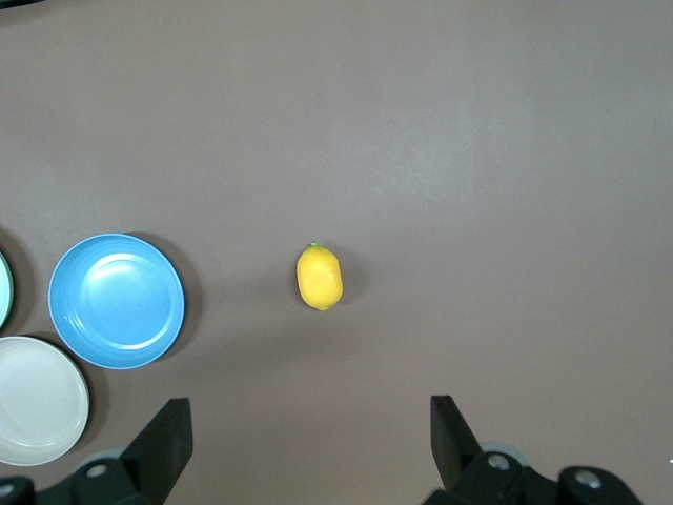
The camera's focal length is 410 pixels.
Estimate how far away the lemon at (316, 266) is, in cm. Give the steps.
Physical size ~ 9.2 cm
Edge pixels: (312, 242), (325, 309)
Apparent size = sqrt((325 - 312)**2 + (309 - 242)**2) = 68 px
Distance from the camera = focal length * physical size / apparent size = 410 * 9.2 / 68 = 55.5 cm
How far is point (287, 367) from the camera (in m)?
0.601
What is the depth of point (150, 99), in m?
0.573
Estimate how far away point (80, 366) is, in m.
0.608
